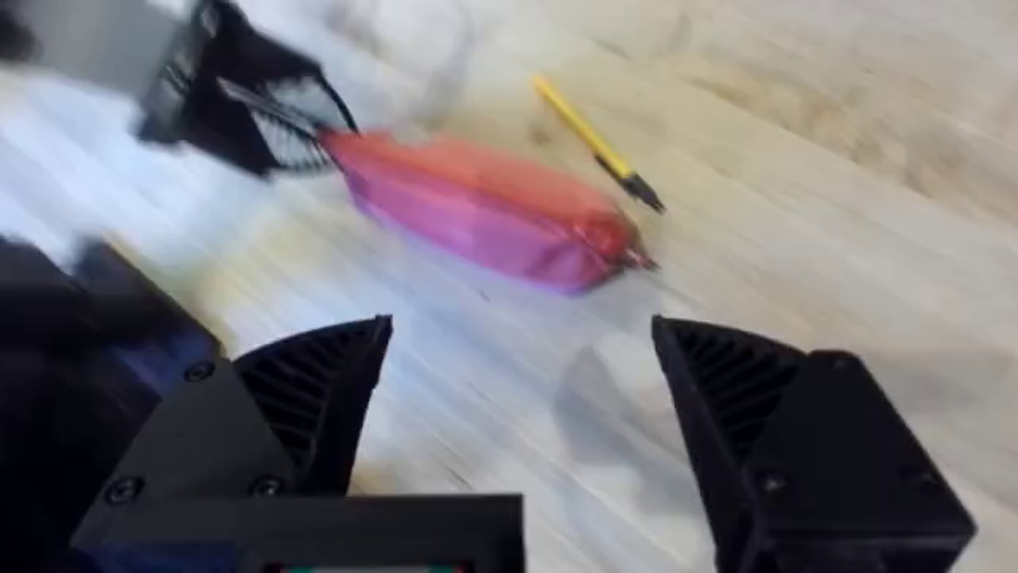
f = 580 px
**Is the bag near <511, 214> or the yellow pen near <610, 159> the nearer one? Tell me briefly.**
The closer one is the bag.

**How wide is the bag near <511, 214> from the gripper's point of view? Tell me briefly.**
The bag near <511, 214>: about 7.5 cm.

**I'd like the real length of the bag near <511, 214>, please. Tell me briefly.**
It measures roughly 23.2 cm.

